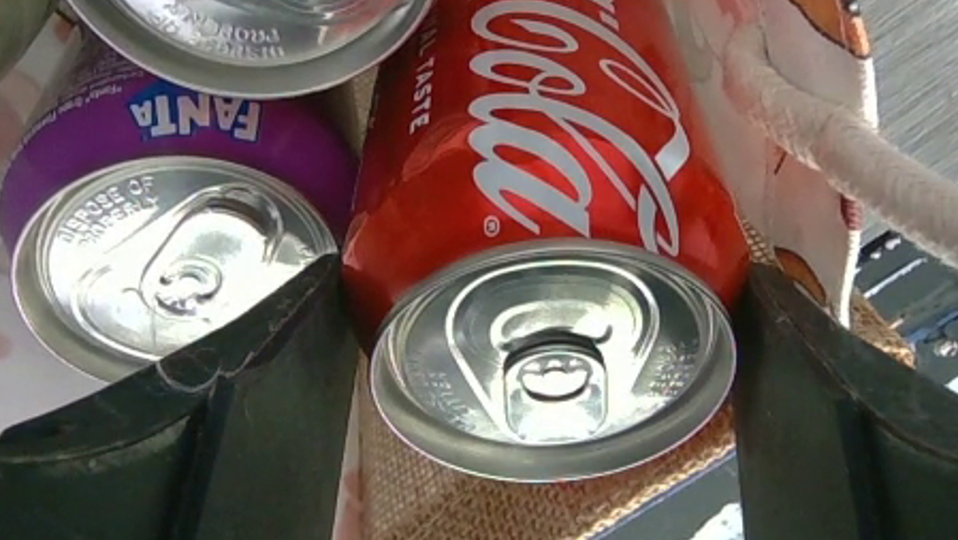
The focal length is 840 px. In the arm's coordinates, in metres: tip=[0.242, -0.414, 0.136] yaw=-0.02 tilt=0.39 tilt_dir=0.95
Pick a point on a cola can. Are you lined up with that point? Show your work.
Cola can: pixel (547, 257)
Going straight down, the gripper lands at: (537, 277)
Offset right in the image ≈ -0.006 m
Offset up in the image ≈ 0.028 m
Image right, in the arm's axes = (cos(yaw), sin(yaw)) = (cos(-0.02), sin(-0.02)) = (1.000, -0.020)
Image up, in the arm's axes = (-sin(yaw), cos(yaw)) = (0.020, 1.000)
Move = offset right × image right + offset up × image up = -0.006 × (1.000, -0.020) + 0.028 × (0.020, 1.000) = (-0.005, 0.028) m
New position = tip + move = (0.242, -0.414) + (-0.005, 0.028) = (0.237, -0.386) m
Distance to move = √((-0.005)² + 0.028²) = 0.028 m
Lined up (within 0.02 m)? 0.028 ≥ 0.02, so no
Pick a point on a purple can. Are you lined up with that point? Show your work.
Purple can: pixel (163, 203)
Going straight down, the gripper lands at: (537, 277)
Offset right in the image ≈ -0.060 m
Offset up in the image ≈ 0.020 m
Image right, in the arm's axes = (cos(yaw), sin(yaw)) = (cos(-0.02), sin(-0.02)) = (1.000, -0.020)
Image up, in the arm's axes = (-sin(yaw), cos(yaw)) = (0.020, 1.000)
Move = offset right × image right + offset up × image up = -0.060 × (1.000, -0.020) + 0.020 × (0.020, 1.000) = (-0.060, 0.021) m
New position = tip + move = (0.242, -0.414) + (-0.060, 0.021) = (0.182, -0.393) m
Distance to move = √((-0.060)² + 0.021²) = 0.064 m
Lined up (within 0.02 m)? 0.064 ≥ 0.02, so no
